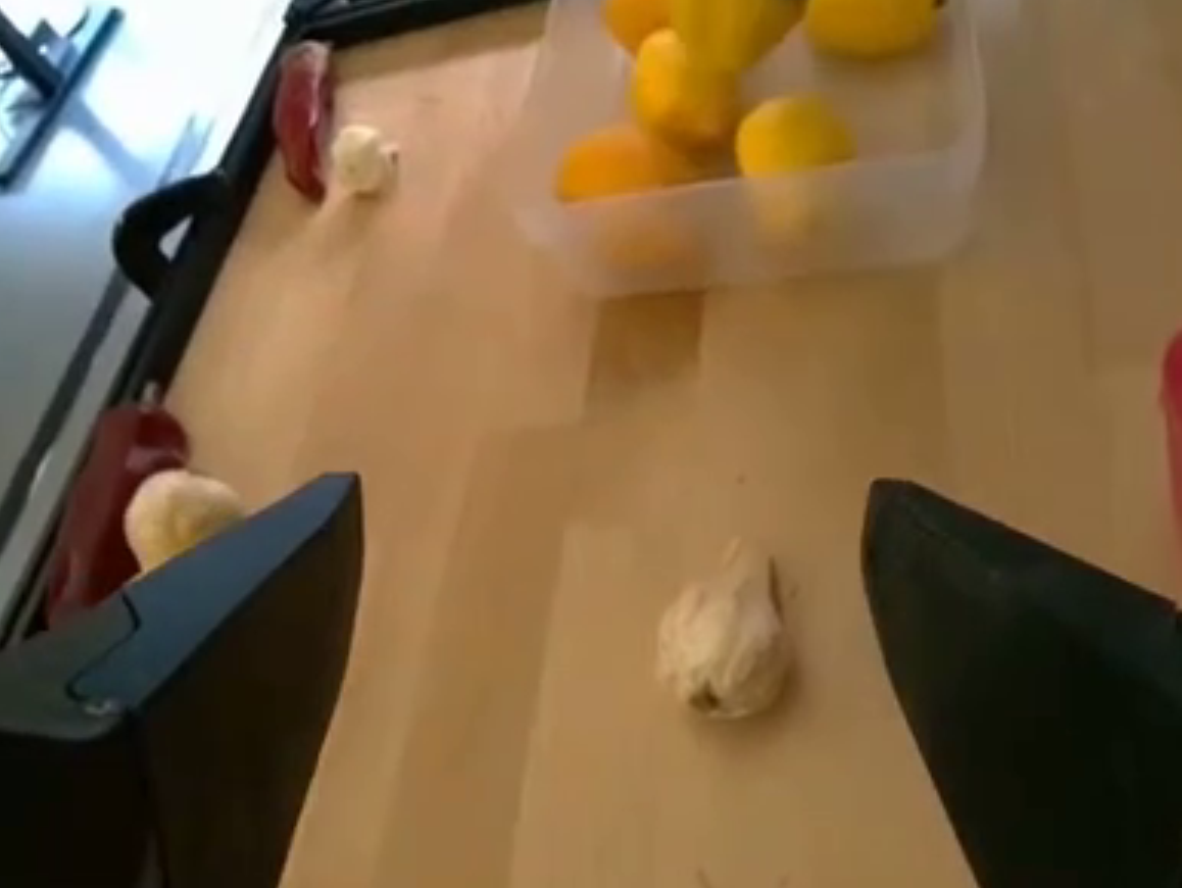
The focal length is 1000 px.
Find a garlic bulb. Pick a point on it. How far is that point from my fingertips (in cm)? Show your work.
Where the fingertips would meet: at (615, 532), depth ≈ 11.0 cm
Garlic bulb: at (724, 632), depth ≈ 29.7 cm
Ahead = object depth − fingertip depth = 29.7 − 11.0 = 18.7 cm
Right of the fingertips ≈ 5.0 cm
Down from the fingertips ≈ 6.3 cm
Distance = √(ahead² + right² + down²) = √(18.7² + 5.0² + 6.3²) = 20.4 cm
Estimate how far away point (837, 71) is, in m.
0.464
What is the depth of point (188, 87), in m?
2.661
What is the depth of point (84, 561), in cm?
43.2
